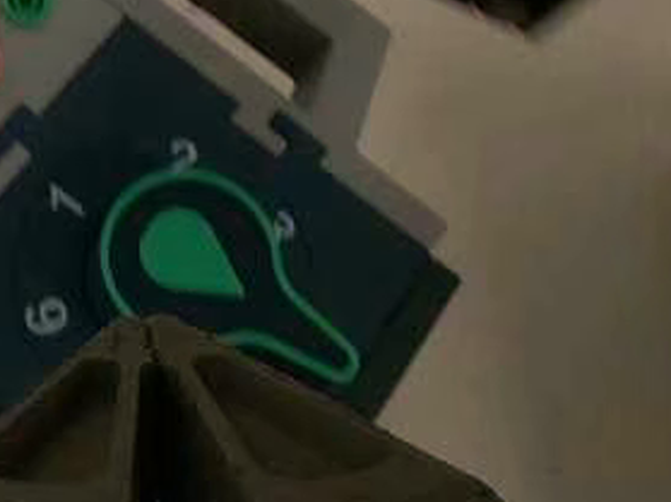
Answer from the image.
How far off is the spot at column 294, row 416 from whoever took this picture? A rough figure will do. 11 cm.
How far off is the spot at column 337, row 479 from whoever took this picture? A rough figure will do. 9 cm.
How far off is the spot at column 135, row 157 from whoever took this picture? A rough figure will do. 25 cm.
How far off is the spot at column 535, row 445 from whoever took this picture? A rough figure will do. 38 cm.
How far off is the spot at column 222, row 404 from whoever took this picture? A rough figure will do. 11 cm.
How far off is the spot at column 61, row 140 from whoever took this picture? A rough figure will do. 25 cm.
